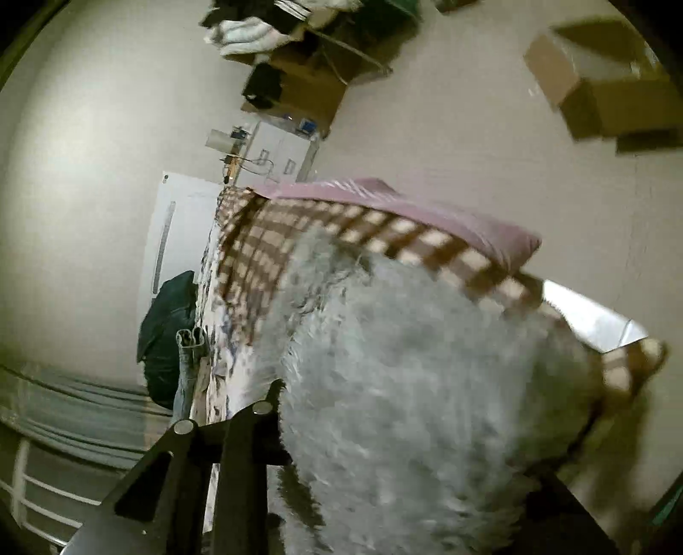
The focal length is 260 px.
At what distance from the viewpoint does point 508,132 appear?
1.657 ft

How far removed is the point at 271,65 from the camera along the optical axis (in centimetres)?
111.2

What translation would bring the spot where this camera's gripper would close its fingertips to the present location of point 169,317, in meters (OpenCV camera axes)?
(-0.947, 0.117, 1.112)

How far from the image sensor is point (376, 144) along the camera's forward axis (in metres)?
1.017

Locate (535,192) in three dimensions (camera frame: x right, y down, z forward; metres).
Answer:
(0.434, -0.216, 0.447)

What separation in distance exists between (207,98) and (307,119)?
0.840 m

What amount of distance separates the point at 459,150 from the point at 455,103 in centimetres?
21.4

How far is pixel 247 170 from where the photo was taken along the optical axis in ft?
4.685

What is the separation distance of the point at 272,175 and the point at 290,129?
34.0 centimetres

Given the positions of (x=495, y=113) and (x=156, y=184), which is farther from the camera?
(x=156, y=184)

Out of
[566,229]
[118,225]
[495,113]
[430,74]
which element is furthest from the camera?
[118,225]

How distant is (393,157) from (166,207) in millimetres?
1525

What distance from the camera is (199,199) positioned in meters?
1.567

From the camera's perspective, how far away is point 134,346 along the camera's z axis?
1.647m

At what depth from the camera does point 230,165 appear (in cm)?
142.0

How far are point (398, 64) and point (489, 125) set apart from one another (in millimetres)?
813

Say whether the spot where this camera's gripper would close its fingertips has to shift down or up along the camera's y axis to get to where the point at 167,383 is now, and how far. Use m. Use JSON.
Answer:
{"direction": "down", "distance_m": 0.496}

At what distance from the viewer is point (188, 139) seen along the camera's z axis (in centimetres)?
144.3

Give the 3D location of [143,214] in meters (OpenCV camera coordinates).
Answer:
(-1.412, -0.536, 1.449)

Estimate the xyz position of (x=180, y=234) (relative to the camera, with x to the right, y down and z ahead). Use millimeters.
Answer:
(-1115, -384, 1578)

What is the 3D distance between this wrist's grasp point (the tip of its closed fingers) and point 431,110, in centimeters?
98.1

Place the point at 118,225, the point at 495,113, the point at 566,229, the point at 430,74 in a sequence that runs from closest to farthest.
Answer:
the point at 566,229
the point at 495,113
the point at 430,74
the point at 118,225

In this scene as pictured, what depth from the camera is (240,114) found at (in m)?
1.557

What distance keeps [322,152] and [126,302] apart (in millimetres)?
1800

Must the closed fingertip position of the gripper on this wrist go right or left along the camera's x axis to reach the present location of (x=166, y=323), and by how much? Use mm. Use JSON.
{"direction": "left", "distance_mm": 959}

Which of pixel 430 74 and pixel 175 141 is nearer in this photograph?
pixel 430 74

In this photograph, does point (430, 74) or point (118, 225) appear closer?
point (430, 74)
